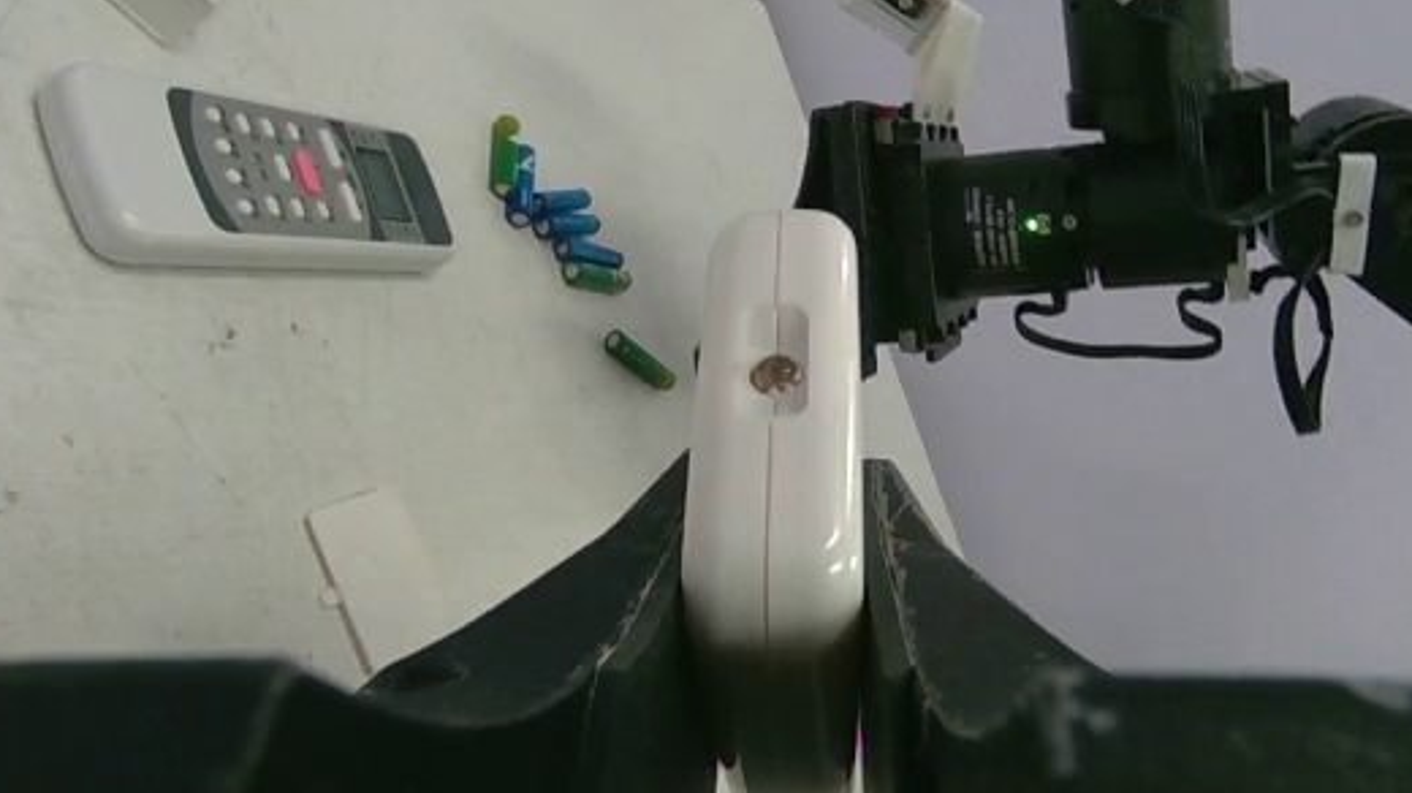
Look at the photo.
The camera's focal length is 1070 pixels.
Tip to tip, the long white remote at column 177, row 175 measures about 13 cm.
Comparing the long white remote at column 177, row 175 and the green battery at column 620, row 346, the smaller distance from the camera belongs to the long white remote.
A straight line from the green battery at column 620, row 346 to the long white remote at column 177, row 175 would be 22 cm long.
